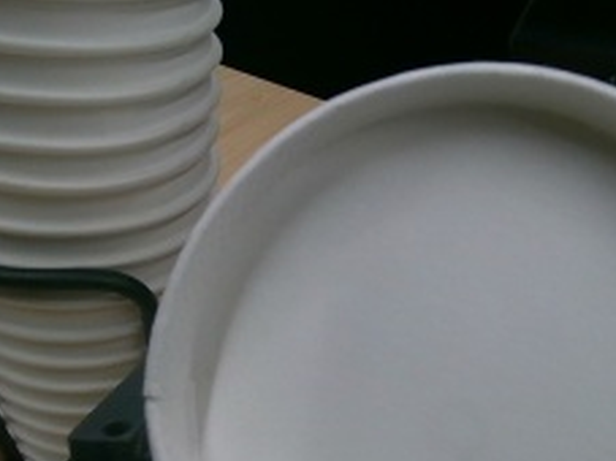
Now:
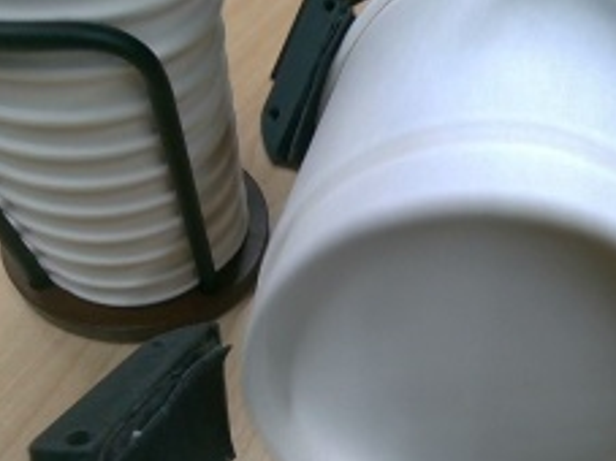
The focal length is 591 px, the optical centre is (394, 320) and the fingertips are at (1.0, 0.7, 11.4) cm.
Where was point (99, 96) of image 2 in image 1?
[97, 321]
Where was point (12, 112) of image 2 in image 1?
[20, 329]
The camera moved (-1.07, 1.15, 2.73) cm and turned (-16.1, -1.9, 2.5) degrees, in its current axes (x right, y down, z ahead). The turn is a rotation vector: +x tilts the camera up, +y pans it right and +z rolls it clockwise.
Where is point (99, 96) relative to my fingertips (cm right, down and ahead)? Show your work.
Match in image 1: (97, 321)
Lens distortion: small
Without the rotation = (97, 321) rotated by (16.1, 1.9, -2.5) degrees = (108, 165)
Parallax in y = 165 − 96 = 69 px
Pixels from centre = 165 − 320 = -155 px
Depth = (focal length × move down − pixels from centre × move ahead) / parallax = (591 × 1.15 − (-155) × 2.73) / 69 = (679.65 − (-423.15)) / 69 = 1102.8 / 69 = 16.0 cm
Right of the camera = (x − centre x) × depth / focal length = (99 − 394) × 16.0 / 591 = -8.0 cm
Down from the camera = (y − centre y) × depth / focal length = (96 − 320) × 16.0 / 591 = -6.1 cm
From the fingertips = (right, down, depth) − fingertips = (-8.0, -6.1, 16.0) − (1.0, 0.7, 11.4) = (-9.0, -6.8, 4.6) cm
Between the fingers? no
